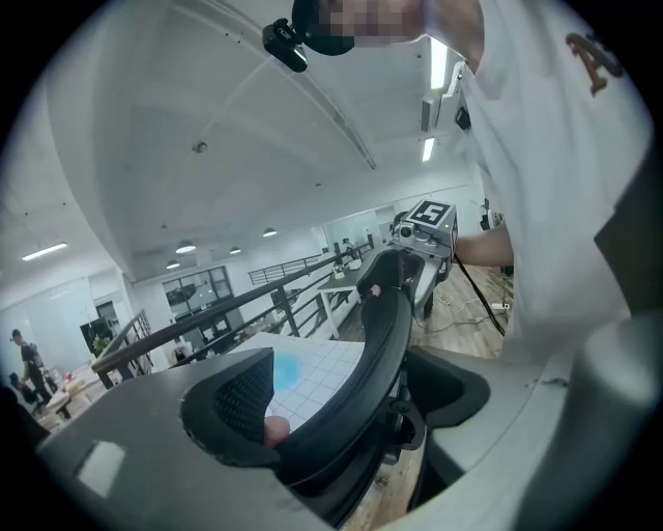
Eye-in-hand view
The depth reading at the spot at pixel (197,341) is 4.56 meters.
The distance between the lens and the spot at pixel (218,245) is 4.72 meters.
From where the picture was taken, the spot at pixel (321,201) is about 5.41 meters away.
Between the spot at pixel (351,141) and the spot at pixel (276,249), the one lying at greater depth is the spot at pixel (276,249).
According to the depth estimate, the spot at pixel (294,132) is 2.41 meters from the camera.
